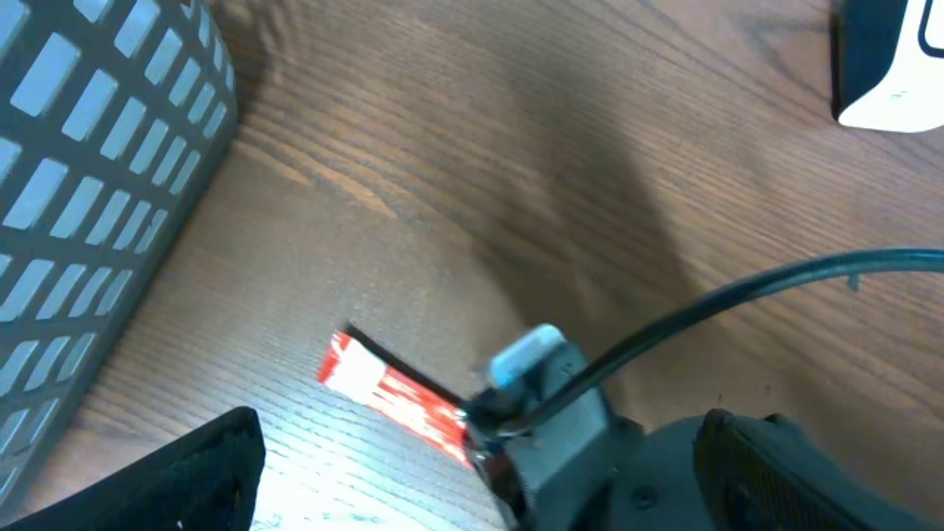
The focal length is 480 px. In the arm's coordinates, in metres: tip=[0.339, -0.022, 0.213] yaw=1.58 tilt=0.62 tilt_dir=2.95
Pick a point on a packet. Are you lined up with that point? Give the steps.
Packet: pixel (391, 390)
Where the gripper would land if lowered straight down: (423, 368)
Offset right in the image ≈ -0.020 m
Offset up in the image ≈ -0.014 m
Image right, in the arm's axes = (cos(yaw), sin(yaw)) = (cos(1.58), sin(1.58)) = (-0.009, 1.000)
Image up, in the arm's axes = (-sin(yaw), cos(yaw)) = (-1.000, -0.009)
Move = offset right × image right + offset up × image up = -0.020 × (-0.009, 1.000) + (-0.014) × (-1.000, -0.009) = (0.014, -0.020) m
Goal = tip + move = (0.339, -0.022) + (0.014, -0.020) = (0.353, -0.042) m
Distance to move = √(0.014² + (-0.020)²) = 0.024 m
Lined up (within 0.02 m)? 0.024 ≥ 0.02, so no
